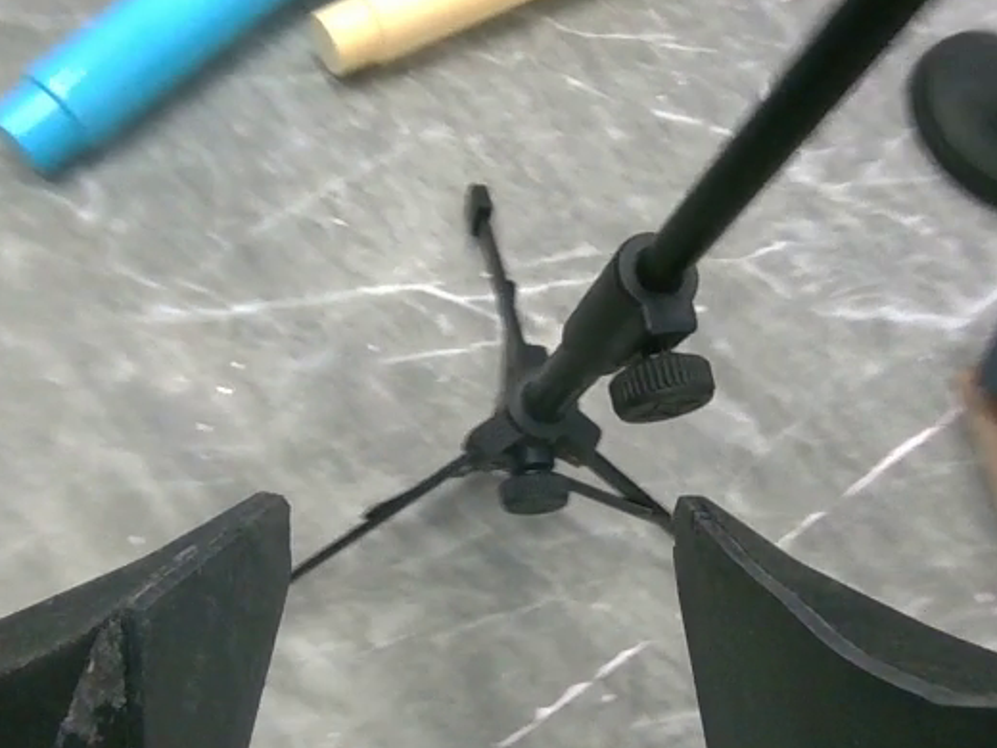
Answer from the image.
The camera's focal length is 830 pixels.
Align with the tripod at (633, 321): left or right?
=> right
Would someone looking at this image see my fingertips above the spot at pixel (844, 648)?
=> yes
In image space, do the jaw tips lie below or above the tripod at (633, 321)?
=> below
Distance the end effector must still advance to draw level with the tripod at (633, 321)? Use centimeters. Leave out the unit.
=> 4.3
